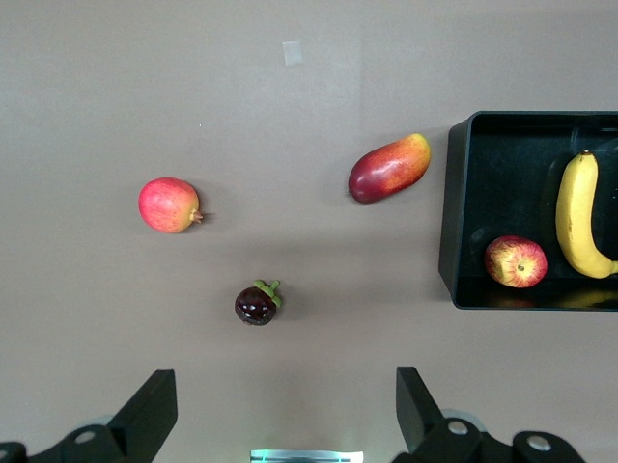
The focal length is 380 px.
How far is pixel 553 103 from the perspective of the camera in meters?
0.504

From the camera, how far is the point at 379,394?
0.614m

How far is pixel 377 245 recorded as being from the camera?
55.6cm

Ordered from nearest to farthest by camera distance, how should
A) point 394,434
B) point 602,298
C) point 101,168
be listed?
point 602,298 → point 101,168 → point 394,434

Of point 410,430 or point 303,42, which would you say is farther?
point 303,42

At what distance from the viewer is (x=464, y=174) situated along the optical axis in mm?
443

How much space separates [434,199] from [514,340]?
26.3 cm

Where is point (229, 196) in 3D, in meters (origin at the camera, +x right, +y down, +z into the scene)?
(-0.121, -0.058, 0.547)

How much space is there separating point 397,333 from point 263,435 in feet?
0.969

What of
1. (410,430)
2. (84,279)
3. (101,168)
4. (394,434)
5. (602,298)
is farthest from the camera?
(394,434)

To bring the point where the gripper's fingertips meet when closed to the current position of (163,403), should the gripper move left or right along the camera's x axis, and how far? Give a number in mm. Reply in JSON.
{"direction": "left", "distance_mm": 45}

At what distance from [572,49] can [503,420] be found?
566mm

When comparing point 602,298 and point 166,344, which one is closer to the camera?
point 602,298

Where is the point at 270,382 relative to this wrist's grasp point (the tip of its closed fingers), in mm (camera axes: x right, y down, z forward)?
(-58, 180, 452)

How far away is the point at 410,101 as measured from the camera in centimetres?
50.9

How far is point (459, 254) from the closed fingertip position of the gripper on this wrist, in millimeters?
356

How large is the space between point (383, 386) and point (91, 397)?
499mm

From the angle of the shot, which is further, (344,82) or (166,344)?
(166,344)

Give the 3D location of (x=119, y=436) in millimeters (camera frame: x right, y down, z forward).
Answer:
(-58, 60, 111)

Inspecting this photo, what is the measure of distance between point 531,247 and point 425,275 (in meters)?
0.147

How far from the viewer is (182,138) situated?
53.1 cm

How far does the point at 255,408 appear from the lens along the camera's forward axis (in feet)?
2.065

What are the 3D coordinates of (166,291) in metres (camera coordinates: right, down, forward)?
(-0.229, 0.088, 0.587)

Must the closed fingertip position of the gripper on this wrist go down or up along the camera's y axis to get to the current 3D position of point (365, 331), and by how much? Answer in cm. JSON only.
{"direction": "down", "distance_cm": 8.8}

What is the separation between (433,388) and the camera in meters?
0.607

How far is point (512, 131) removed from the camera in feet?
1.686

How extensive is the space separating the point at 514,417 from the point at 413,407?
62.6cm
